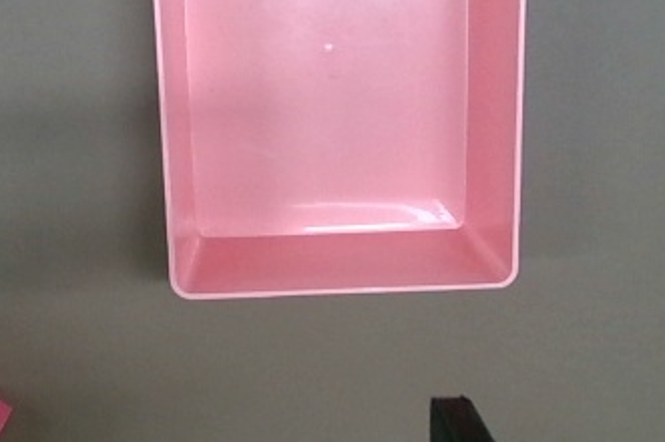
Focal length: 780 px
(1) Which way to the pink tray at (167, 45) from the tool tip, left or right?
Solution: Left.
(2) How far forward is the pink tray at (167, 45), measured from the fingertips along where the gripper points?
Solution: 40.0 centimeters.
